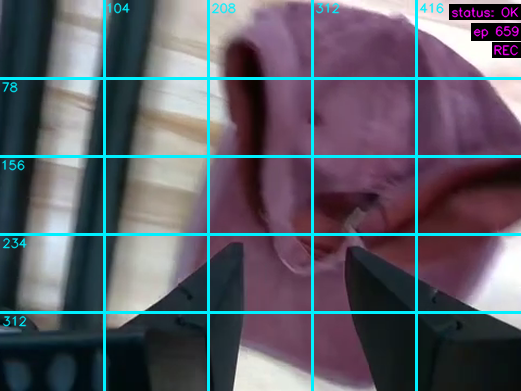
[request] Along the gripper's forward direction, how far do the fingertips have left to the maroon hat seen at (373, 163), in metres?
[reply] 0.133 meters
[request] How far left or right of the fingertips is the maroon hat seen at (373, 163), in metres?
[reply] right: 0.060 meters
